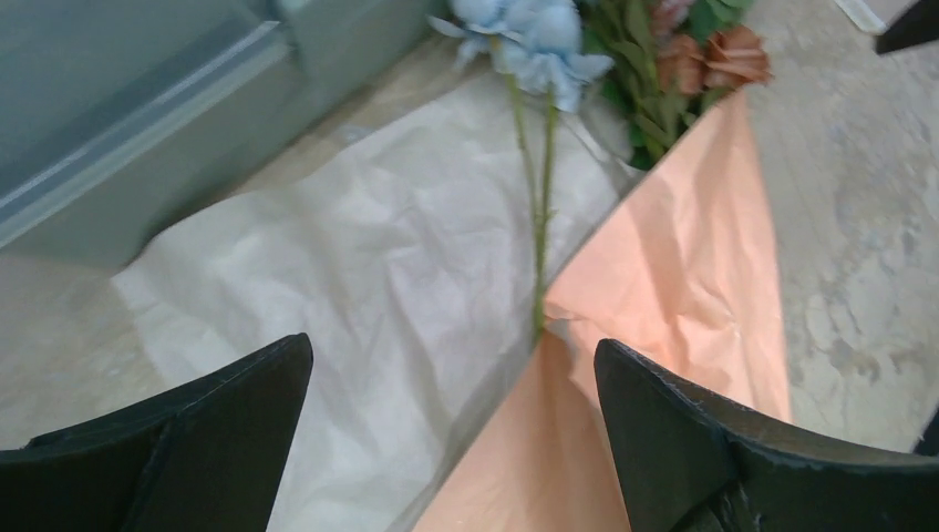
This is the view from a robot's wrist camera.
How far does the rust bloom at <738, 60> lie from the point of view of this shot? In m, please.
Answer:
0.310
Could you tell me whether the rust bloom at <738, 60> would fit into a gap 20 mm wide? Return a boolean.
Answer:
False
